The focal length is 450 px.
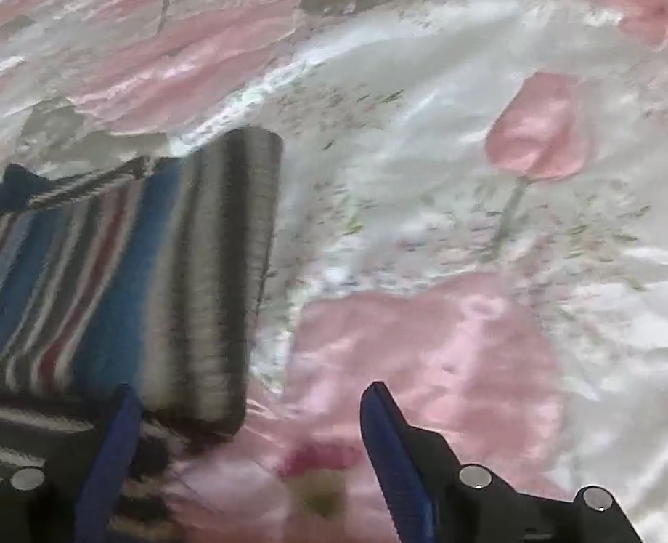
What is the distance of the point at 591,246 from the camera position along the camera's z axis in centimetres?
18.6

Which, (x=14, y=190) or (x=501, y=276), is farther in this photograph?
(x=14, y=190)

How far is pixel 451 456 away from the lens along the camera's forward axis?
3.37 inches

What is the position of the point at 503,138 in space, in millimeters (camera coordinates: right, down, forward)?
(97, -73, 231)

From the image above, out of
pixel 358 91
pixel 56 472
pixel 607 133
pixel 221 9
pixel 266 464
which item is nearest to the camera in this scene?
pixel 56 472

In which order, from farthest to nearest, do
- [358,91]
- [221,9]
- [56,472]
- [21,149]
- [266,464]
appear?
[221,9] → [21,149] → [358,91] → [266,464] → [56,472]

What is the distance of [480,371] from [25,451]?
228mm

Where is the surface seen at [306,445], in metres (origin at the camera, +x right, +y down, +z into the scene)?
(-0.009, 0.069, 0.170)

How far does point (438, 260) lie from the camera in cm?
20.2

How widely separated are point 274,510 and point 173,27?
45.1cm

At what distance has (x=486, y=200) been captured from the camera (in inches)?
8.37

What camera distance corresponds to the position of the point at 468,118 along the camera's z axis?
242 millimetres

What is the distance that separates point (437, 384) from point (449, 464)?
0.296 feet

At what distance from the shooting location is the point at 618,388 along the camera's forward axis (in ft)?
0.493

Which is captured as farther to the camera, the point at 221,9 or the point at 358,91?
the point at 221,9

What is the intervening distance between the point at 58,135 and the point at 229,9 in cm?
21.5

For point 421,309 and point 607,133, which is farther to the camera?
point 607,133

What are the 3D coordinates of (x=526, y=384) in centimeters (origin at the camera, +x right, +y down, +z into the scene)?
(7.8, 4.3, 16.2)

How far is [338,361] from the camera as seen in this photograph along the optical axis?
0.188m

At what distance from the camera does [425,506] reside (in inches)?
2.87

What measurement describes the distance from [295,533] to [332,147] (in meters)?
0.202

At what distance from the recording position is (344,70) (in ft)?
0.956

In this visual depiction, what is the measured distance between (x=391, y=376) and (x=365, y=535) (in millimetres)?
64
